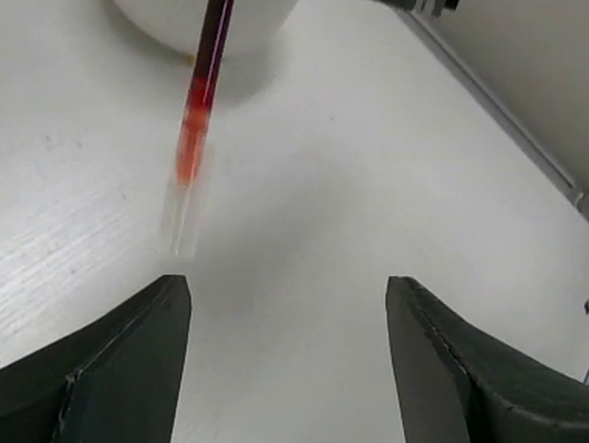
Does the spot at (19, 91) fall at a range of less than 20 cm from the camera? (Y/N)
N
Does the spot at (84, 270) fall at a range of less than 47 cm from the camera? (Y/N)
Y
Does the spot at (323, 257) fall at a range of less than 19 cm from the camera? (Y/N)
N
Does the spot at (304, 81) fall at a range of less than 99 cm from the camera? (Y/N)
Y
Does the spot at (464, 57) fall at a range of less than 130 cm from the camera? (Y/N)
Y
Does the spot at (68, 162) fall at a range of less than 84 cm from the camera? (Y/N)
Y
